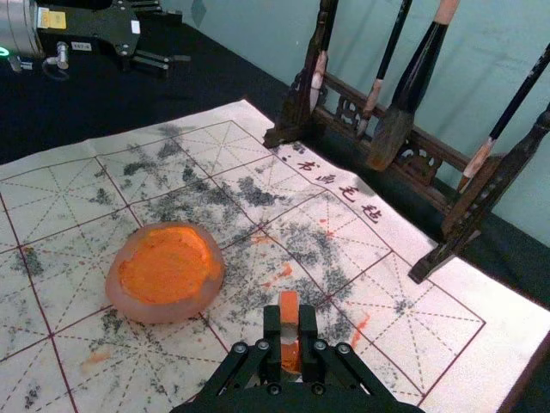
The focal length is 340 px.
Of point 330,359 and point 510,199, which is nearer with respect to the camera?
point 330,359

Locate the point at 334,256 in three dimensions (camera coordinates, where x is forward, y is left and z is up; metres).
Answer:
(0.330, -0.060, -0.049)

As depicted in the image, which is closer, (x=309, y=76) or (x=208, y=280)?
(x=208, y=280)

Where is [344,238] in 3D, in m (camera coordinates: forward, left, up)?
(0.347, -0.073, -0.033)

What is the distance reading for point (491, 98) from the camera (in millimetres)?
376

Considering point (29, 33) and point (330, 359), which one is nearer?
point (330, 359)

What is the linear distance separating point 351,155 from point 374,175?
51mm

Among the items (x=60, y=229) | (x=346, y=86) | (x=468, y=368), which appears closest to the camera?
(x=468, y=368)

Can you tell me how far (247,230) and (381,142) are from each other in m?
0.159

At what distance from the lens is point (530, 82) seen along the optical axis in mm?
231

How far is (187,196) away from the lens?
37.5 cm

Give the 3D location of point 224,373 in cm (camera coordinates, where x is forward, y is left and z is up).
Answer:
(11.8, 1.7, -5.9)

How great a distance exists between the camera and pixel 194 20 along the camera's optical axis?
2.591 feet

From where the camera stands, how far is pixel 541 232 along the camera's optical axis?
0.380 meters

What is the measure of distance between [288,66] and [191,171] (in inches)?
12.38

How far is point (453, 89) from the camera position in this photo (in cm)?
40.4

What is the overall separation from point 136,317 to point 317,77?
1.035 feet

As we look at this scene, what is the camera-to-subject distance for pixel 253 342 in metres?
0.260

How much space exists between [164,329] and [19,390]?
0.096 m

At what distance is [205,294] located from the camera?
0.903 ft

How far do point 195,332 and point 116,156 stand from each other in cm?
25.3

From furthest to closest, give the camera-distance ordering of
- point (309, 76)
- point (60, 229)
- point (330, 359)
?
point (309, 76), point (60, 229), point (330, 359)

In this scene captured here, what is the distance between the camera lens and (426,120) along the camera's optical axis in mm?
441
